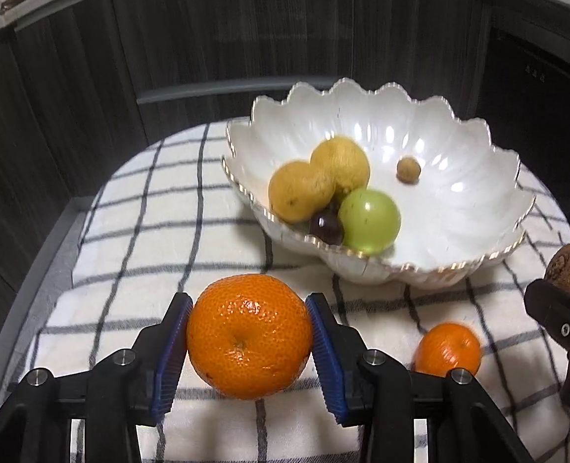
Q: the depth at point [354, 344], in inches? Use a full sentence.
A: Point [354, 344] sits 3.4in from the camera.
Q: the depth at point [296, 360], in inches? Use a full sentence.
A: Point [296, 360] sits 3.8in from the camera.
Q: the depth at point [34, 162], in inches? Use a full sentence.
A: Point [34, 162] sits 27.9in from the camera.
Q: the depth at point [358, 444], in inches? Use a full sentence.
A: Point [358, 444] sits 5.6in from the camera.
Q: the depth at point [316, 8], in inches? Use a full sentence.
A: Point [316, 8] sits 22.9in from the camera.
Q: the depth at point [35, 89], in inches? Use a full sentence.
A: Point [35, 89] sits 24.2in from the camera.
